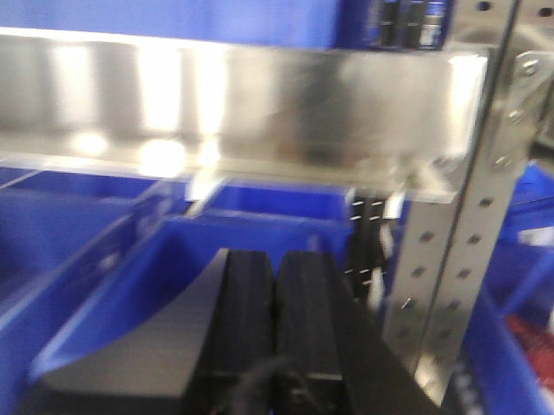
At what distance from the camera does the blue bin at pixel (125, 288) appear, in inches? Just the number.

31.2

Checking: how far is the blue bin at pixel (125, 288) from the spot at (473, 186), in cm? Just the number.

59.3

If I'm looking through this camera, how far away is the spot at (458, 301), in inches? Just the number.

22.9

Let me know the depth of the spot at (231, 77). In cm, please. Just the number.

30.7

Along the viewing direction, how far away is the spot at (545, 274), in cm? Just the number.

89.7

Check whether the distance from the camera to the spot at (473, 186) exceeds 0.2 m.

yes

